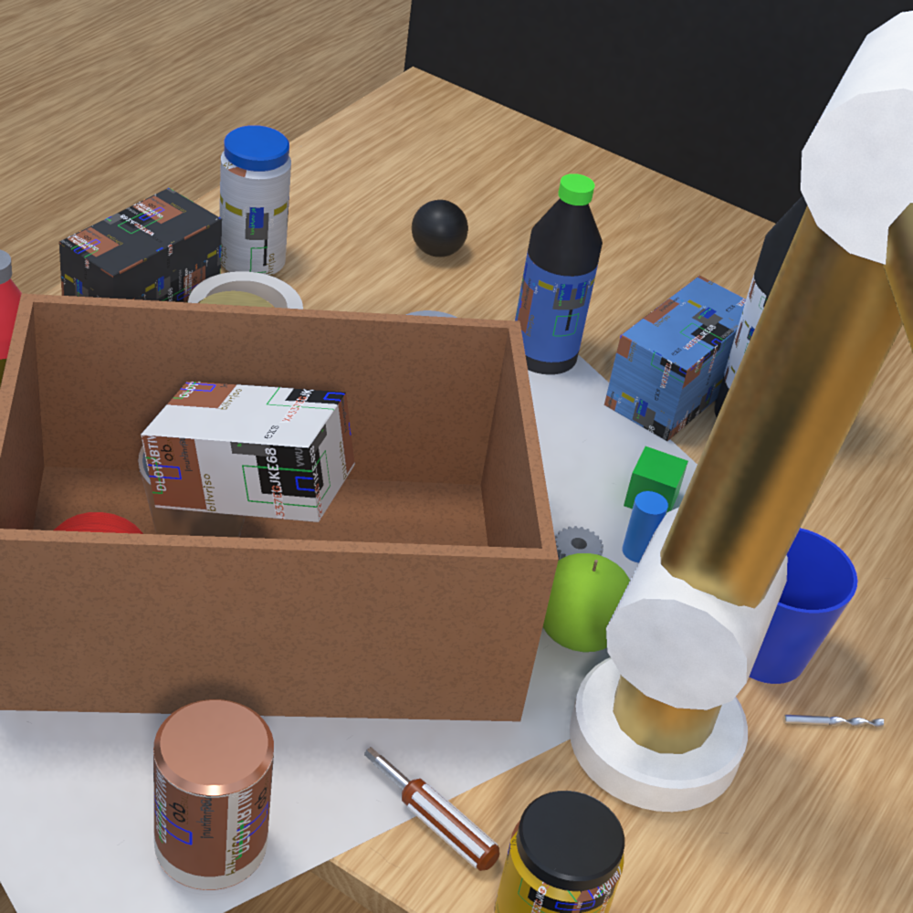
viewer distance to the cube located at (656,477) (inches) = 52.5
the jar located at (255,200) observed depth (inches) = 57.8
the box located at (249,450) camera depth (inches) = 44.0
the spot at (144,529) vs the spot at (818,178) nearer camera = spot at (818,178)
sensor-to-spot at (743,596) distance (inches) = 39.8
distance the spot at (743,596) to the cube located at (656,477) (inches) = 12.9
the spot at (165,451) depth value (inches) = 44.8
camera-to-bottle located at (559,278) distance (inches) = 55.4
